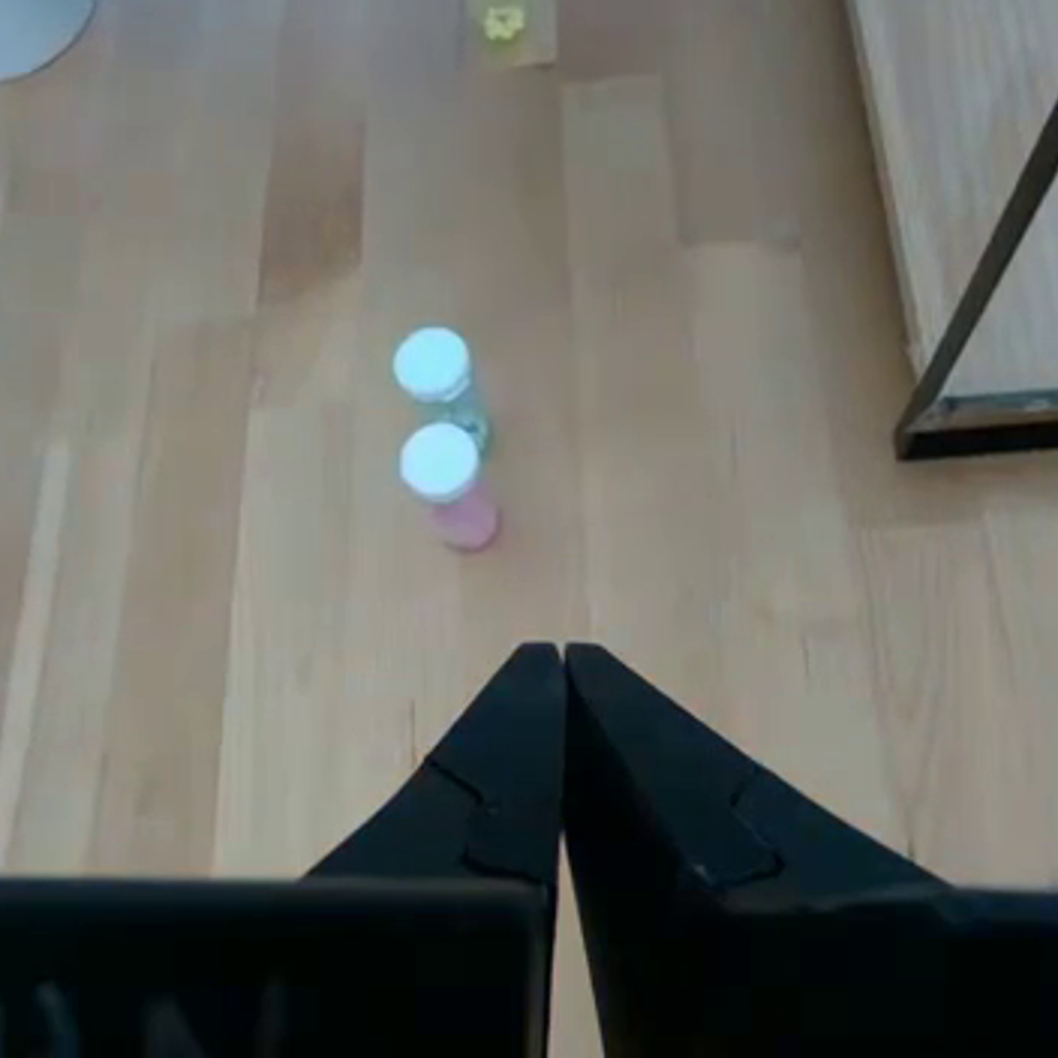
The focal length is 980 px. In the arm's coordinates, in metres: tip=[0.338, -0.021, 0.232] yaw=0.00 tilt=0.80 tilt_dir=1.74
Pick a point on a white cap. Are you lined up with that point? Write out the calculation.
White cap: at (440, 467)
Going straight down, the gripper lands at: (625, 883)
Error right in the picture ≈ -0.051 m
Error up in the picture ≈ 0.126 m
Picture right, in the arm's axes = (cos(yaw), sin(yaw)) = (cos(0.00), sin(0.00)) = (1.000, 0.000)
Picture up, in the arm's axes = (-sin(yaw), cos(yaw)) = (0.000, 1.000)
Move = error right × picture right + error up × picture up = -0.051 × (1.000, 0.000) + 0.126 × (0.000, 1.000) = (-0.051, 0.126) m
Target = tip + move = (0.338, -0.021) + (-0.051, 0.126) = (0.287, 0.105) m
Length of the move = √((-0.051)² + 0.126²) = 0.136 m
Lined up (within 0.02 m)? 0.136 ≥ 0.02, so no
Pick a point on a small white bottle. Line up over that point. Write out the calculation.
Small white bottle: at (434, 353)
Going straight down, the gripper lands at: (625, 883)
Error right in the picture ≈ -0.053 m
Error up in the picture ≈ 0.169 m
Picture right, in the arm's axes = (cos(yaw), sin(yaw)) = (cos(0.00), sin(0.00)) = (1.000, 0.000)
Picture up, in the arm's axes = (-sin(yaw), cos(yaw)) = (0.000, 1.000)
Move = error right × picture right + error up × picture up = -0.053 × (1.000, 0.000) + 0.169 × (0.000, 1.000) = (-0.053, 0.169) m
Target = tip + move = (0.338, -0.021) + (-0.053, 0.169) = (0.285, 0.148) m
Length of the move = √((-0.053)² + 0.169²) = 0.177 m
Lined up before the move (within 0.02 m)? 0.177 ≥ 0.02, so no
